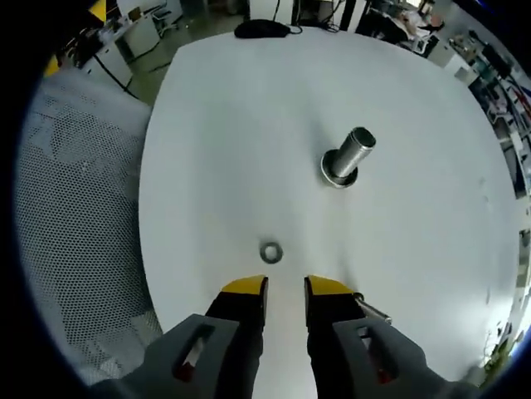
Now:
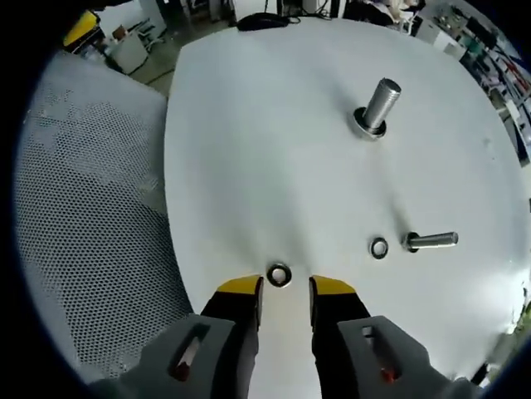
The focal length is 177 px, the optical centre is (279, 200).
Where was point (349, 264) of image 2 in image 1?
[286, 307]
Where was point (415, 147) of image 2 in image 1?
[390, 196]
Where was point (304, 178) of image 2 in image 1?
[255, 222]
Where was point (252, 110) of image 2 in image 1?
[221, 139]
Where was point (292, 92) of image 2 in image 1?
[266, 122]
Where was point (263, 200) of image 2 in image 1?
[215, 238]
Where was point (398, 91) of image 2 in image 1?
[371, 146]
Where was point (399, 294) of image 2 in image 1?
hidden
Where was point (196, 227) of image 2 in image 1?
[160, 249]
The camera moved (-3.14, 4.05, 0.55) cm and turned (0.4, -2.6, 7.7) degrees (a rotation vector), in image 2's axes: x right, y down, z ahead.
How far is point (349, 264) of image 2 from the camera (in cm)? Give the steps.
In image 1: (286, 307)
Lens distortion: too large to triangulate
Depth ≈ 12.5 cm
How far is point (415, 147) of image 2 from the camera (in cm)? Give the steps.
In image 1: (390, 196)
Lens distortion: too large to triangulate
Depth ≈ 14.9 cm
